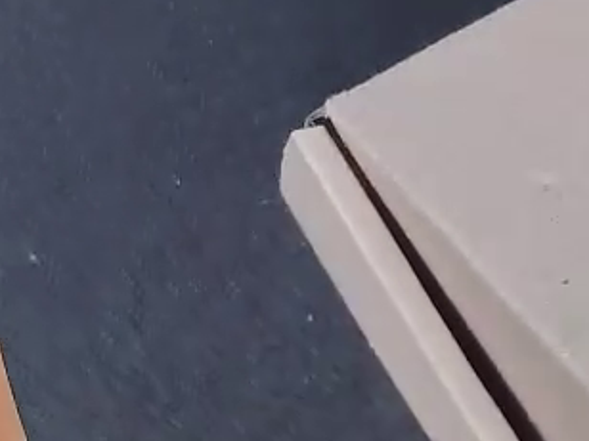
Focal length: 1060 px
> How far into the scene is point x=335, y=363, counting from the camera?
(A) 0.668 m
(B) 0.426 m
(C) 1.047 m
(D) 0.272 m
D
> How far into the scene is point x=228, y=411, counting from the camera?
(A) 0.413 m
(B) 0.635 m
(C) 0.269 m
C
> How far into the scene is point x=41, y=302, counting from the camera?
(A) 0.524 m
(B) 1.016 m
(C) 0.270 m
C
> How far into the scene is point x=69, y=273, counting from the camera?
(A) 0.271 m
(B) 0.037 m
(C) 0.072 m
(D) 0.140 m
A
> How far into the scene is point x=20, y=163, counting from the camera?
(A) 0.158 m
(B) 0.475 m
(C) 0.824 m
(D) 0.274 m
D
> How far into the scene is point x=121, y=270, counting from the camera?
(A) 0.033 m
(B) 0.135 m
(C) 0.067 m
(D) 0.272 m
D
